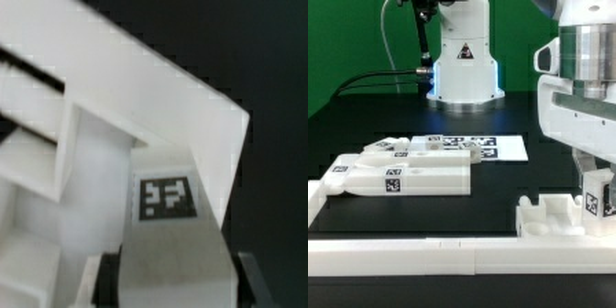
(1) closest to cam between the block at (168, 207) and point (294, 189)?
Solution: the block at (168, 207)
(2) Tell me the distance from the camera to point (26, 190). [inches]
Solution: 5.5 inches
(3) distance camera point (30, 173)
[inches]
Solution: 4.5 inches
(4) Please tell me the depth of point (264, 120) as seen from the camera. [inches]
Solution: 5.8 inches
(5) Quick one: depth of point (84, 61)? [inches]
Solution: 4.1 inches
(6) Compute the norm of the vector from point (30, 173) to the block at (168, 207). [inches]
Solution: 3.1 inches
(7) If you measured straight from point (26, 190) to point (94, 205) with a ruler, what would you get? [inches]
Solution: 1.7 inches
(8) I'd like the distance from the camera to point (94, 205). [inches]
Solution: 5.7 inches
